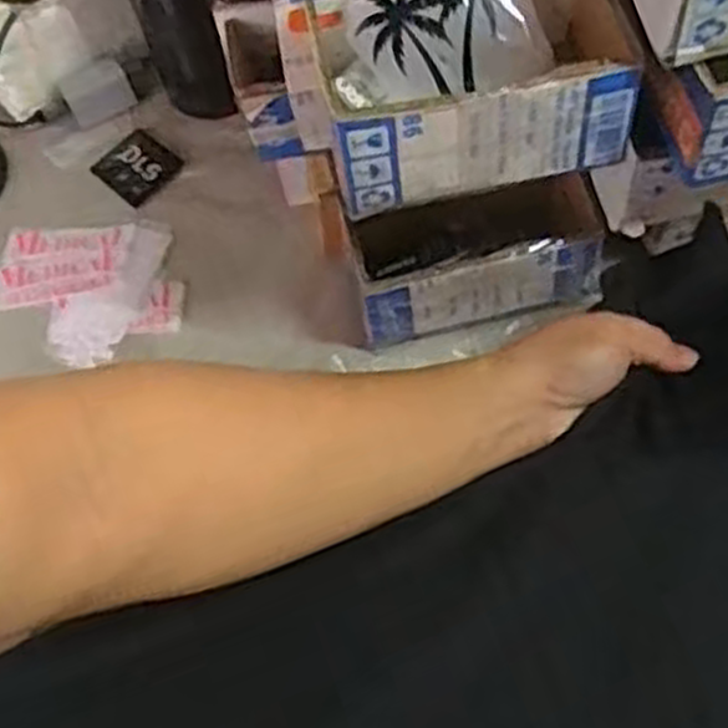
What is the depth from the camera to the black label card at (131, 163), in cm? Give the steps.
Edge pixels: (113, 192), (166, 145)
Physical size parallel to the image plane ≈ 5.3 cm
Size in the image = √((166 − 113)² + (192 − 145)²) = 71 px
Focal length ≈ 990 px
Distance from the camera = focal length × physical size / size in the image = 990 × 5.3 / 71 = 73.9 cm
